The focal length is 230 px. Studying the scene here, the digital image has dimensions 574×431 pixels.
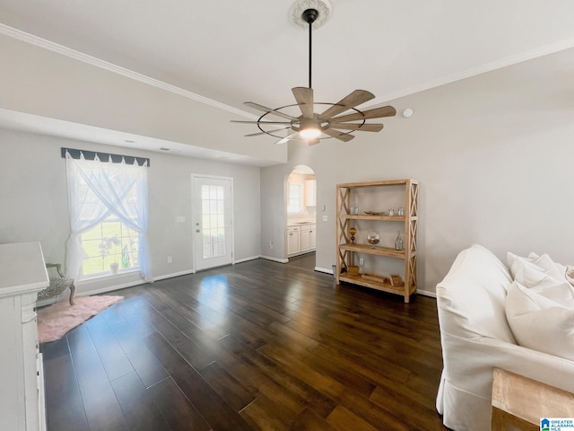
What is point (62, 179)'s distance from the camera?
340 cm

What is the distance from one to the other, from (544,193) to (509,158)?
1.80 ft

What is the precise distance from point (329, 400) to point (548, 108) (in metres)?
3.92

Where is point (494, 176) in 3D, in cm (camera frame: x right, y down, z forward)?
(273, -51, 302)

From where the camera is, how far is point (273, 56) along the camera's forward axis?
8.87ft

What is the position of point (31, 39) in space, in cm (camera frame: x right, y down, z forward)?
(-263, -182, 237)

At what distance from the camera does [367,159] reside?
163 inches

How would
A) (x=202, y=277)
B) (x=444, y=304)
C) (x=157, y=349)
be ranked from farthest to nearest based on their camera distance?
(x=202, y=277) > (x=157, y=349) > (x=444, y=304)

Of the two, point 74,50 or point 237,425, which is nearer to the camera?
point 237,425

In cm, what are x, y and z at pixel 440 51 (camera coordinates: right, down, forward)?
(179, -191, 268)

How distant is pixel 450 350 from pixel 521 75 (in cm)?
344

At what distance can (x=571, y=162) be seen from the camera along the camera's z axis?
2582 mm

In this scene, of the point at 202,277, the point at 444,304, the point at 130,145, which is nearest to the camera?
the point at 444,304

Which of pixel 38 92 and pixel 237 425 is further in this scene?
pixel 38 92

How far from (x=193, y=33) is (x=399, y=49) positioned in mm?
2256

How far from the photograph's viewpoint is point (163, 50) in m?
2.60

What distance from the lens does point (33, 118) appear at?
8.32ft

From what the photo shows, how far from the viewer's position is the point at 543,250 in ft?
9.05

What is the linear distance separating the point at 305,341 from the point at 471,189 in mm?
3000

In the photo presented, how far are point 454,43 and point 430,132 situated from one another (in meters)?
1.18

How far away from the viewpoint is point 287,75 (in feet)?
10.2

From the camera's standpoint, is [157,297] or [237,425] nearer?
[237,425]

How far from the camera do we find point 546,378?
1.13m
